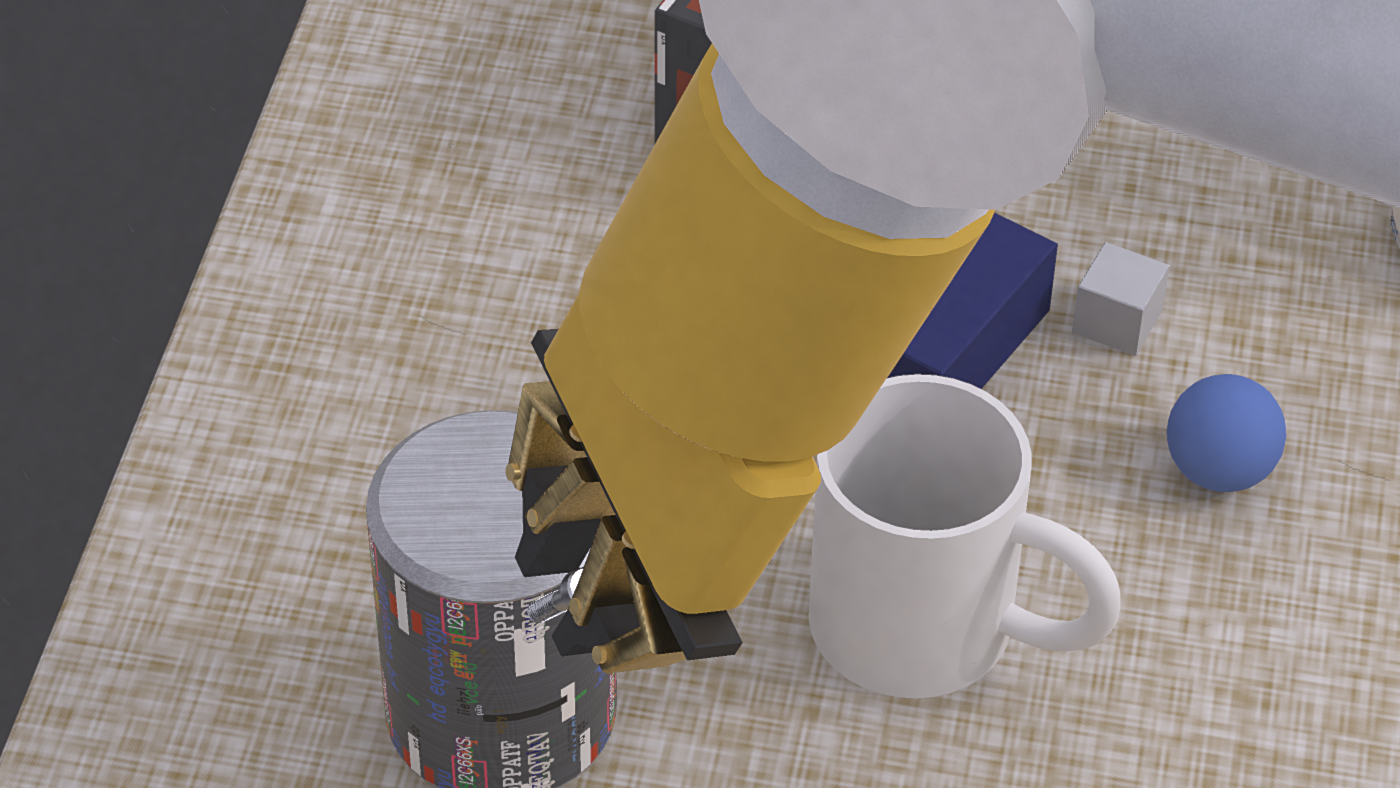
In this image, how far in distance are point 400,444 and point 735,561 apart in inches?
9.83

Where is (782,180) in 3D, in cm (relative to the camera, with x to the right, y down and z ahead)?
(1.8, -4.7, 78.0)

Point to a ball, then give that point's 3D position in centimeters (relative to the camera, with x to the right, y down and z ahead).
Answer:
(1226, 433), at (17.4, 1.3, 118.3)

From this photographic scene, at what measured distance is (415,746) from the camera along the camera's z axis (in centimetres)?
111.5

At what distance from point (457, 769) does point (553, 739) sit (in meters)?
0.032

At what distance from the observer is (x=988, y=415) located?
44.58 inches

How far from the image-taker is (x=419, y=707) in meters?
1.096

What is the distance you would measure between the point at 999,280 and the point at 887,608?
0.156 meters

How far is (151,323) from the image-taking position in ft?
7.476

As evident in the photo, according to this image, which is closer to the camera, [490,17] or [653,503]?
[653,503]

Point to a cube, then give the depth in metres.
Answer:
(1120, 298), 1.237 metres

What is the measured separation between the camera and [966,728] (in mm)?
1146

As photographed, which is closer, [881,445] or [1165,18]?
[1165,18]

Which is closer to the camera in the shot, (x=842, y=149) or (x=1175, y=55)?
(x=1175, y=55)

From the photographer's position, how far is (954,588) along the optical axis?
111.3 centimetres

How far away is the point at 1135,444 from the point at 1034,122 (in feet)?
1.675

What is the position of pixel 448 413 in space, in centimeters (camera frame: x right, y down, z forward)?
(-8.7, 0.7, 123.1)

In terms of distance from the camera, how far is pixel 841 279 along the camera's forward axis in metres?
0.790

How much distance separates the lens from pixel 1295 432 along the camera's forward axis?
1.230 m
